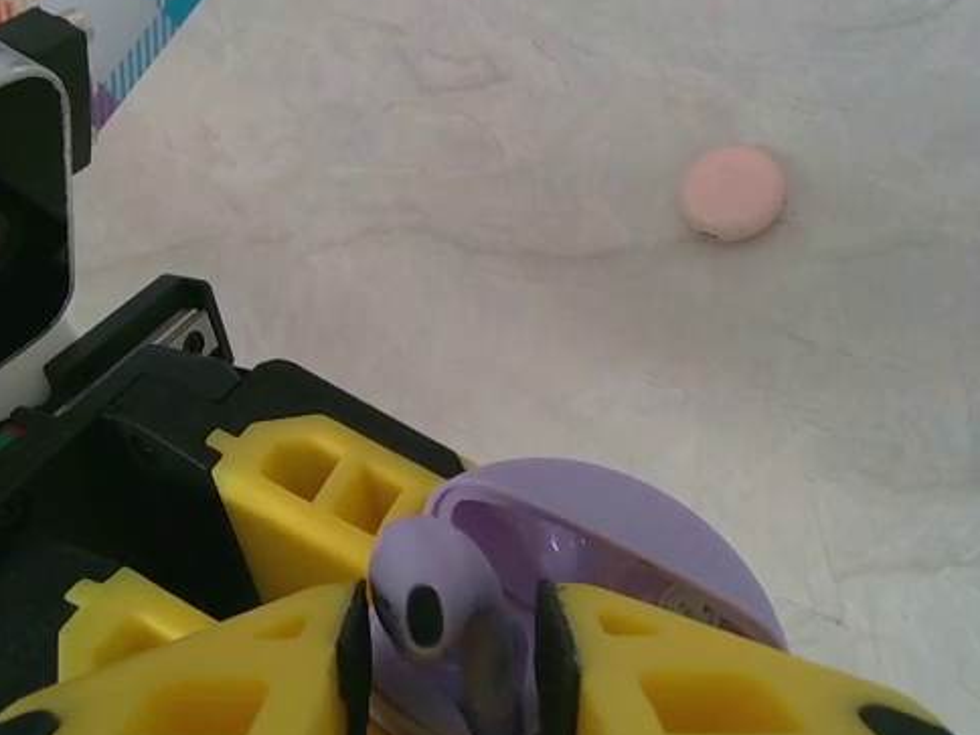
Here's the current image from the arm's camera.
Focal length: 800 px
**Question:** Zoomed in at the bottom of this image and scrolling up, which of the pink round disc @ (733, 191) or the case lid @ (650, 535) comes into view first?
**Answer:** the case lid

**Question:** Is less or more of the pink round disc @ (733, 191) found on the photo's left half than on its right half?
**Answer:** less

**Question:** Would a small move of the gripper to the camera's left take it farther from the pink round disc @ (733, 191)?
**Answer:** yes

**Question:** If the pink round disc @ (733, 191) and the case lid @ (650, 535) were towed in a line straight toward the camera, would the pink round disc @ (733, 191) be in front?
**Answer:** no

